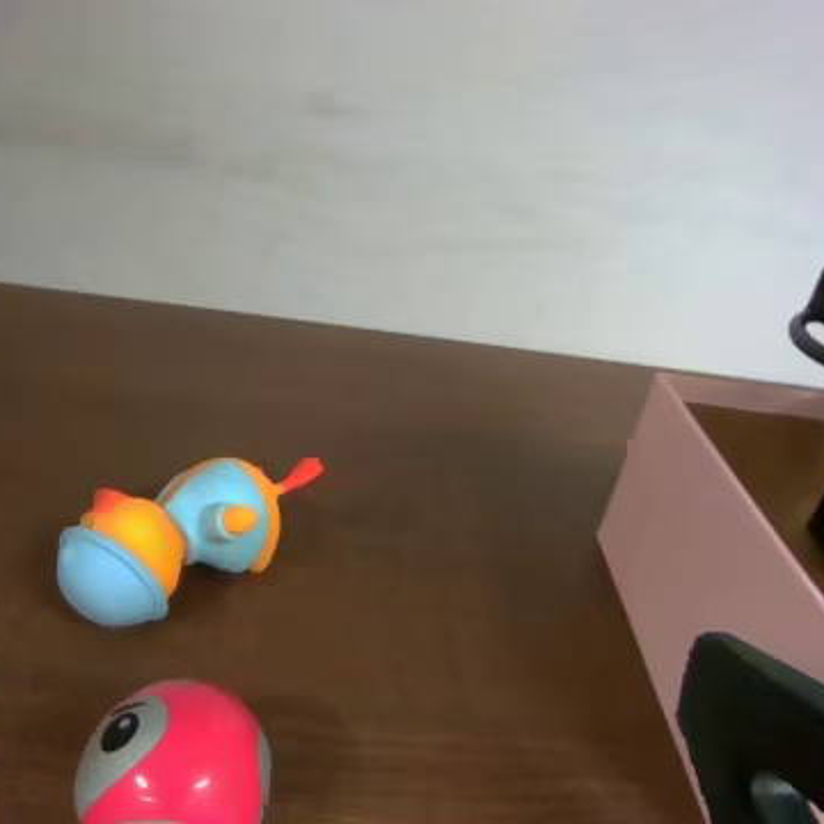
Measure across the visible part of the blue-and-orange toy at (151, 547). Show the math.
Physical size ≈ 9.7 cm
Edge pixels: (59, 574), (277, 513)
Size in the image = √((277 − 59)² + (574 − 513)²) = 226 px
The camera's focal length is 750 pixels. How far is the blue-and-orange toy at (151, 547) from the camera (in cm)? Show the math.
Distance from the camera = focal length × physical size ÷ size in the image = 750 × 9.7 ÷ 226 = 32.2 cm
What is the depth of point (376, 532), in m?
0.397
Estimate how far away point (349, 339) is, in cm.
60.6
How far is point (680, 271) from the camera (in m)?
0.592
